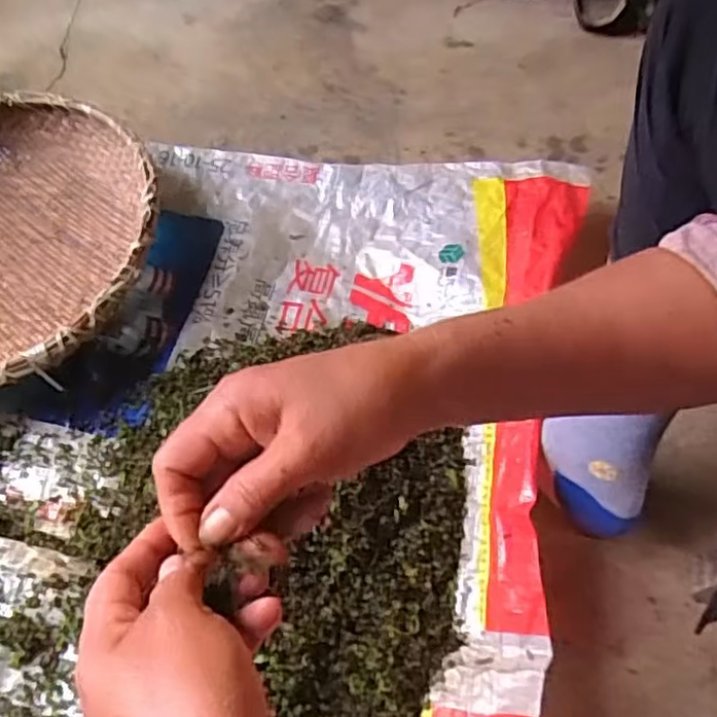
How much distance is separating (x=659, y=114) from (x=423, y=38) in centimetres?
73.5

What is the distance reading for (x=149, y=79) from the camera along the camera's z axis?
1.026 metres

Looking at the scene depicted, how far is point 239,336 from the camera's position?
31.55 inches

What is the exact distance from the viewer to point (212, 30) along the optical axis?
110.4cm

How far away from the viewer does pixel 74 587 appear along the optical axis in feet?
2.145

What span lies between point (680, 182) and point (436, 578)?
0.391 m

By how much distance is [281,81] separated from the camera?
1035 millimetres

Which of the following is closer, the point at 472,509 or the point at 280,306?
the point at 472,509

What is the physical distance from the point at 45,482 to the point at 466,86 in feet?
2.652

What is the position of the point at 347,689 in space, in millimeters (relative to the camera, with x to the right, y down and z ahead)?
(-13, 287, 613)

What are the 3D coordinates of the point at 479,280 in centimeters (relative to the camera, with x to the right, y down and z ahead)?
(13.3, -8.9, 78.6)

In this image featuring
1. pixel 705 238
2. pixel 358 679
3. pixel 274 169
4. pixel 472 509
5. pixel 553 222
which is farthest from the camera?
pixel 274 169

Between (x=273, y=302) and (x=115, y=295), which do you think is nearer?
(x=115, y=295)

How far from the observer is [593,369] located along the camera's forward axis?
1.147 feet

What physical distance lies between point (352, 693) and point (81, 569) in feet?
0.924

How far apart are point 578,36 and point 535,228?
467 mm

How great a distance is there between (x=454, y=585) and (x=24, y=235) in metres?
0.696

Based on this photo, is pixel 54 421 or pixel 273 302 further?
pixel 273 302

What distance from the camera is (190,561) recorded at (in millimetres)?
293

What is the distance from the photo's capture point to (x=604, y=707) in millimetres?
636

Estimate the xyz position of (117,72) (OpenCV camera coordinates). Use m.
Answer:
(-0.388, -0.461, 1.048)

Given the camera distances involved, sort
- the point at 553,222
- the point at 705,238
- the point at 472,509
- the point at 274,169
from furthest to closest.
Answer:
1. the point at 274,169
2. the point at 553,222
3. the point at 472,509
4. the point at 705,238

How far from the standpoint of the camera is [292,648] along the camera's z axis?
0.610m
